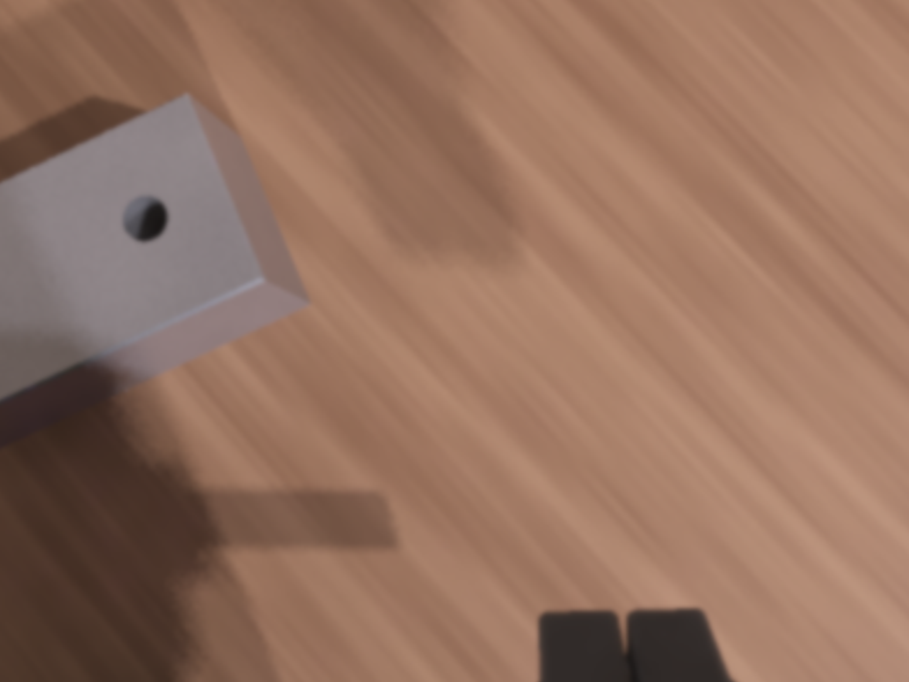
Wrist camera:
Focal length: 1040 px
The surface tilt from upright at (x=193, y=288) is 90 degrees.
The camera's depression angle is 77 degrees.
